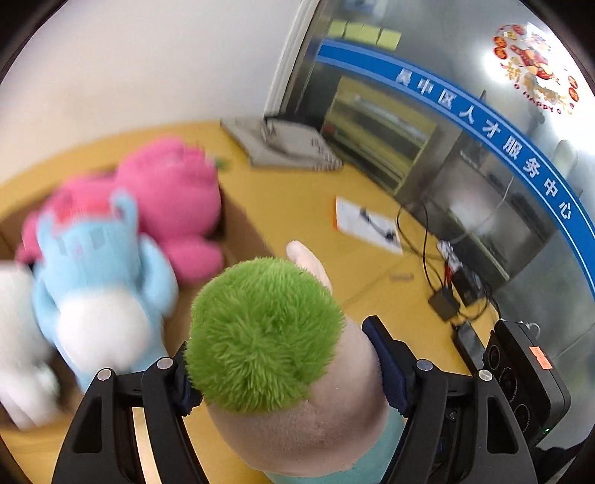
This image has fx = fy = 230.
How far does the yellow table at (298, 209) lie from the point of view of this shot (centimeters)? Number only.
47.1
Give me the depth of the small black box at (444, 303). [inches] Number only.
14.7
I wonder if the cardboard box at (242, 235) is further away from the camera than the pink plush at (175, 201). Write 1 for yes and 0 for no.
1
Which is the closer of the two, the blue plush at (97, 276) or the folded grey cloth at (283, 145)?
blue plush
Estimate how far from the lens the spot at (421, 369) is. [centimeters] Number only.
6.9
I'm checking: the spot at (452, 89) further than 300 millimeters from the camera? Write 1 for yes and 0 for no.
1
